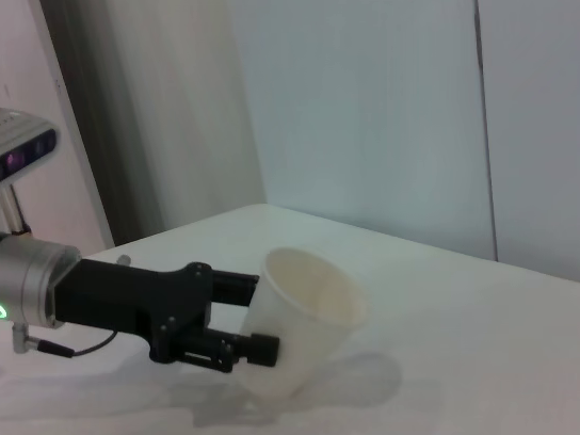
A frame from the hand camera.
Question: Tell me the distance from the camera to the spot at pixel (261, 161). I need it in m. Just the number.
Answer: 0.909

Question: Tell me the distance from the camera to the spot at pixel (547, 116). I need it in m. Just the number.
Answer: 0.510

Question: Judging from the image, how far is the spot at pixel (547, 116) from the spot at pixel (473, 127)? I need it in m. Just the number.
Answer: 0.076

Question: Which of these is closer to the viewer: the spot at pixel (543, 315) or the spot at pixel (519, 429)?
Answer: spot at pixel (519, 429)

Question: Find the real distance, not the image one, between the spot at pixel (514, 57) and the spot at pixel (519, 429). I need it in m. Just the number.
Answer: 0.295

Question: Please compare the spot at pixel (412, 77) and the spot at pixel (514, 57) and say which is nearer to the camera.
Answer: spot at pixel (514, 57)

